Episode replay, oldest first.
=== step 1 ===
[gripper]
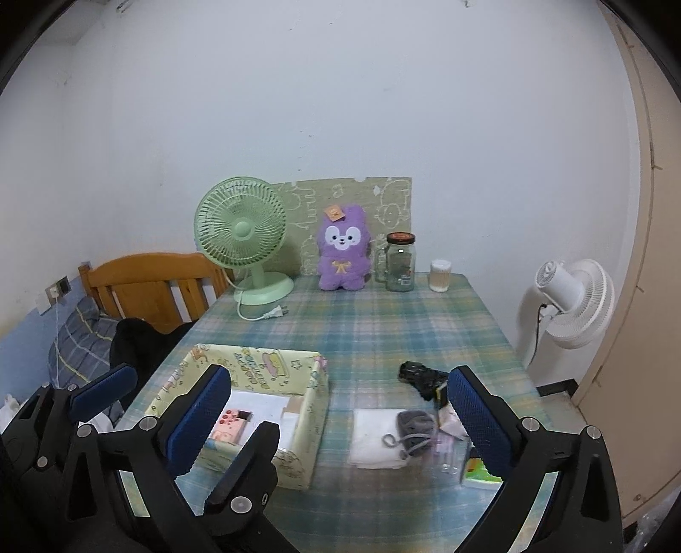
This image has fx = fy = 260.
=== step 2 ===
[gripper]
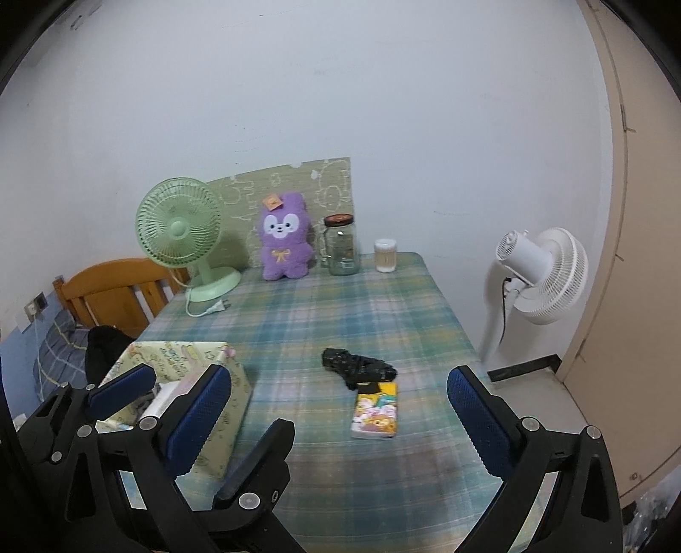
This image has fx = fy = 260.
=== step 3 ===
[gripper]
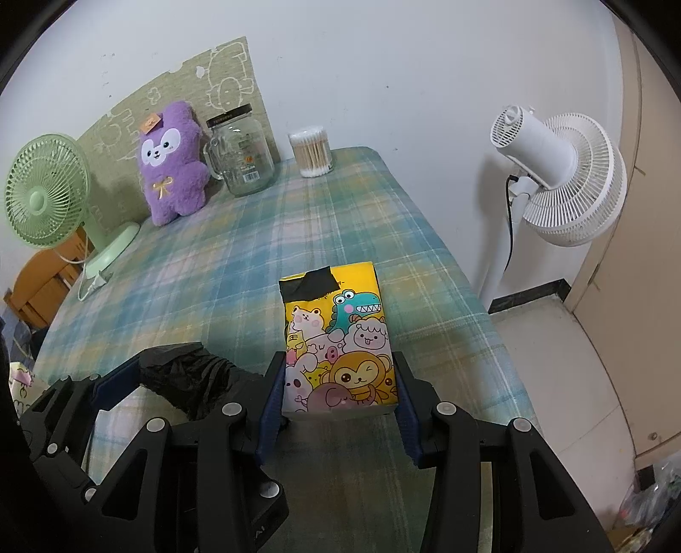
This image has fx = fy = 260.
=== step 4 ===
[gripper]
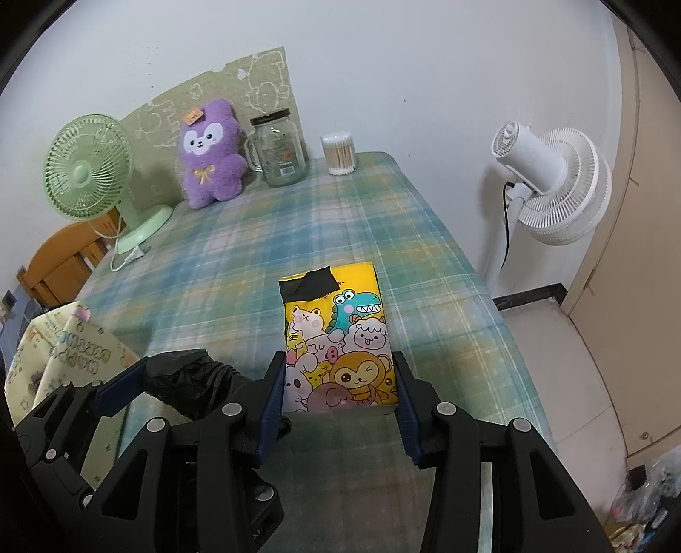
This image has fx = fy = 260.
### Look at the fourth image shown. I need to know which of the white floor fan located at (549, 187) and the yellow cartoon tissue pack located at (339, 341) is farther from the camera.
The white floor fan.

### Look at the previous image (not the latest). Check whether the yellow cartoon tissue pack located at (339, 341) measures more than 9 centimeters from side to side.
Nope.

